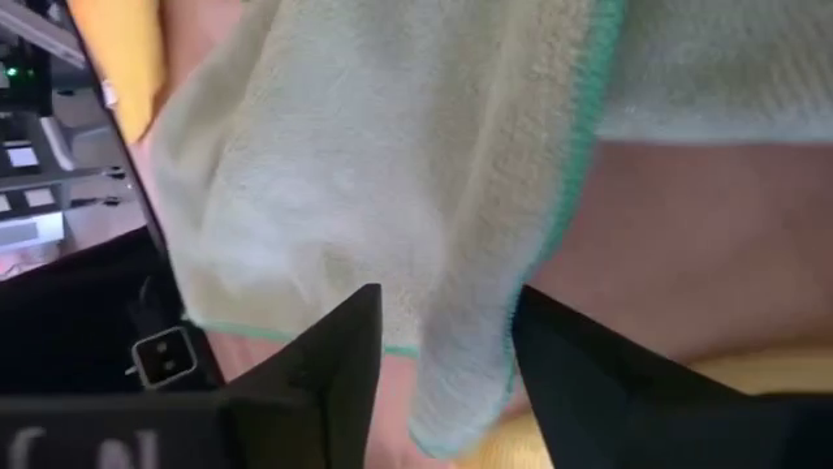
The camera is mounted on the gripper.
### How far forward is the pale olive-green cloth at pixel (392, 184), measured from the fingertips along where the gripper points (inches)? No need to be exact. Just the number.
2

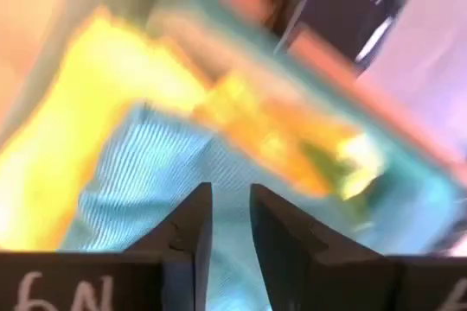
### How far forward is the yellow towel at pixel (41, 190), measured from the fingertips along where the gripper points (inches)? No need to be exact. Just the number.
1

